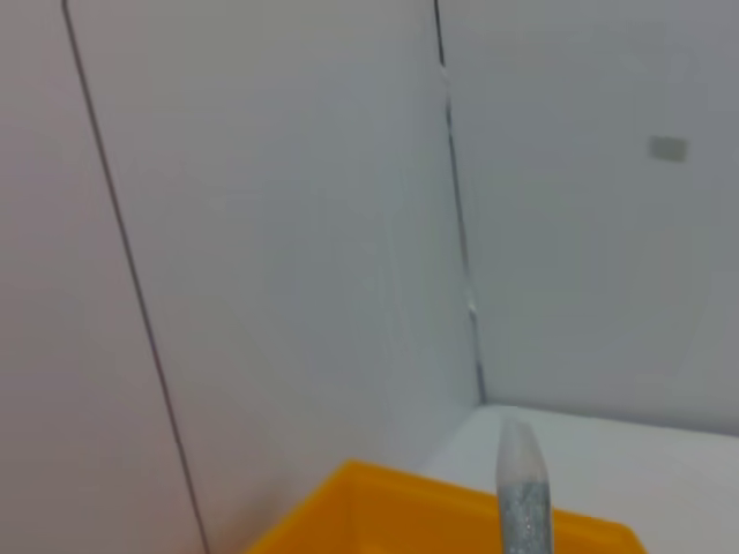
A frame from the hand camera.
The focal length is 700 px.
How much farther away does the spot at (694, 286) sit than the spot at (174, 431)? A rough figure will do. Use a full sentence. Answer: The spot at (694, 286) is farther from the camera than the spot at (174, 431) by 8 inches.
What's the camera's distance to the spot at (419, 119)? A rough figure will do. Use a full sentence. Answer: Judging by eye, the spot at (419, 119) is 26 inches from the camera.
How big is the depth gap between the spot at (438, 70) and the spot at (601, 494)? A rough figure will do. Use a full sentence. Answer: The spot at (438, 70) is farther from the camera than the spot at (601, 494) by 5 inches.
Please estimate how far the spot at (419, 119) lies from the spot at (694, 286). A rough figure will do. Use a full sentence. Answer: The real-world distance between the spot at (419, 119) and the spot at (694, 286) is approximately 11 inches.
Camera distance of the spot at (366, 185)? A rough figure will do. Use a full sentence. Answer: From where the picture was taken, the spot at (366, 185) is about 23 inches away.
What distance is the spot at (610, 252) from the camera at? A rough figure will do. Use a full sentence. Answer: The spot at (610, 252) is at a depth of 26 inches.
